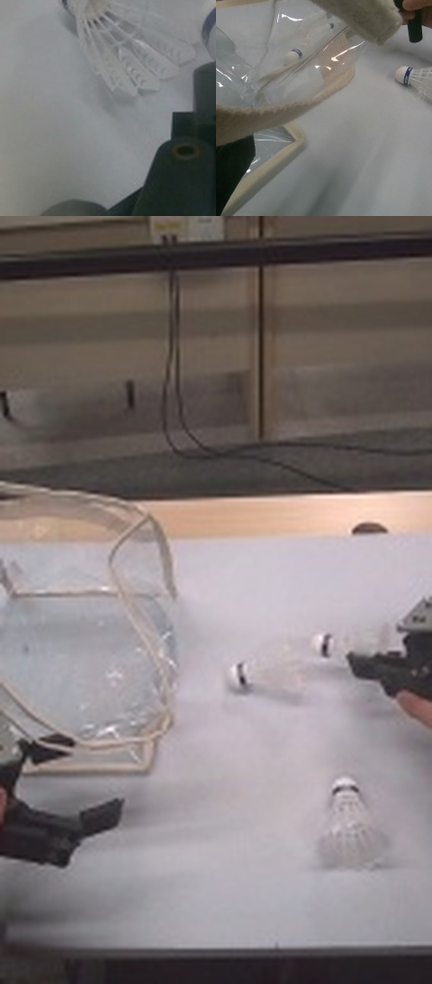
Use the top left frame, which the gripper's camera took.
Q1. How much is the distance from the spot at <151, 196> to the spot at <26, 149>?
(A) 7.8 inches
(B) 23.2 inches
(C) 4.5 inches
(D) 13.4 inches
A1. (C)

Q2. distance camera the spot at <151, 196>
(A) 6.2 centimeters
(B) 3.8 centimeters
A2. (A)

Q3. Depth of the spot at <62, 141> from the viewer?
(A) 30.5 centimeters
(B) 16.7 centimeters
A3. (B)

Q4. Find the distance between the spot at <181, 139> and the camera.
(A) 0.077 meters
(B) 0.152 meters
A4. (A)

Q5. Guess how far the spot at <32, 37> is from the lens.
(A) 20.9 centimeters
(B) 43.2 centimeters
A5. (A)

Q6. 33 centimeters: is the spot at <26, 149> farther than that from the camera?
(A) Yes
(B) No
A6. (B)

